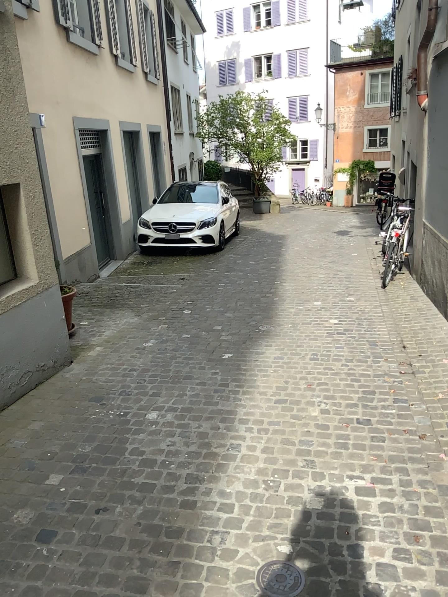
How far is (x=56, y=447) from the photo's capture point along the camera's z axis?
2.87 meters

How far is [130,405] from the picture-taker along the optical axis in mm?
3357

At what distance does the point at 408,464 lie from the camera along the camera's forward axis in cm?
261

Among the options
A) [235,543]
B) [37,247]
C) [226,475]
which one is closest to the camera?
[235,543]

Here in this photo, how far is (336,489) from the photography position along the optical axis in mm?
2420

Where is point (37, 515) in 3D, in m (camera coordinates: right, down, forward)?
(-0.87, 1.04, 2.32)

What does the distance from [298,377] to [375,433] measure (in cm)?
91

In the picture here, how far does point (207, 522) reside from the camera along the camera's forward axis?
2229 millimetres

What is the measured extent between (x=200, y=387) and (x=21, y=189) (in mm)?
1946

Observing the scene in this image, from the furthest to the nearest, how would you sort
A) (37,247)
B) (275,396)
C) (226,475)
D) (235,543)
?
(37,247) > (275,396) > (226,475) > (235,543)

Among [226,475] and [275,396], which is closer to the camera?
[226,475]

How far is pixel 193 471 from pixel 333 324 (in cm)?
277

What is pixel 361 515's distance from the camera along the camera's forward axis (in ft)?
7.34

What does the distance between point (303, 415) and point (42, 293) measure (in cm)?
220

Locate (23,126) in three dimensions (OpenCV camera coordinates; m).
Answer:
(-1.39, -1.16, 3.45)

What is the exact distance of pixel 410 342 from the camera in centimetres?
434

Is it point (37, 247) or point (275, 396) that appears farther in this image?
point (37, 247)

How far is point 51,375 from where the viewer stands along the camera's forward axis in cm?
395

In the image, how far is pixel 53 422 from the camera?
3168mm

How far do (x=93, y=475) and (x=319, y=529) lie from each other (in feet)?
3.89

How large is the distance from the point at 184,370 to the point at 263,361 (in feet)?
2.18

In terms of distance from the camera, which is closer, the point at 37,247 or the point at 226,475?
the point at 226,475

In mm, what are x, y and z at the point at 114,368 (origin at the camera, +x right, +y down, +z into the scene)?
(-885, 624, 4039)
